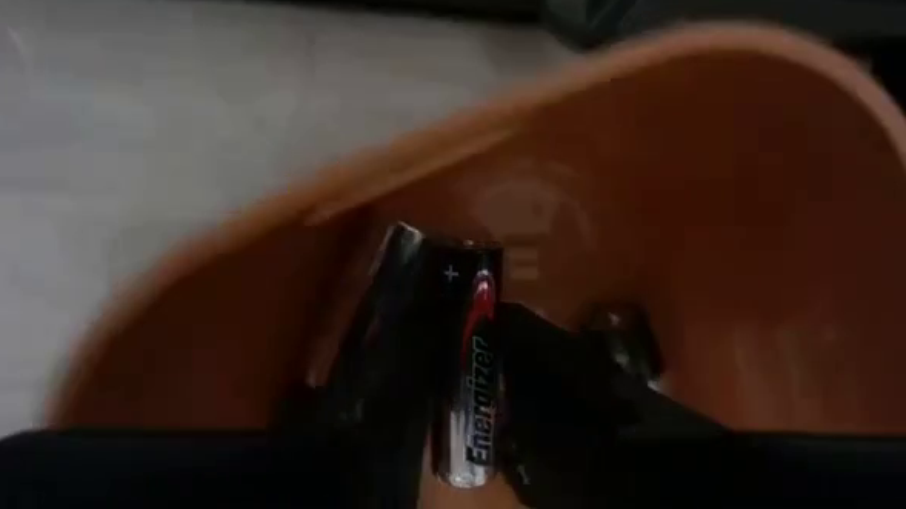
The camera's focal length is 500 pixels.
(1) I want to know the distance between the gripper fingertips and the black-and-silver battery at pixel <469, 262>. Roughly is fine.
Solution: Around 2 cm
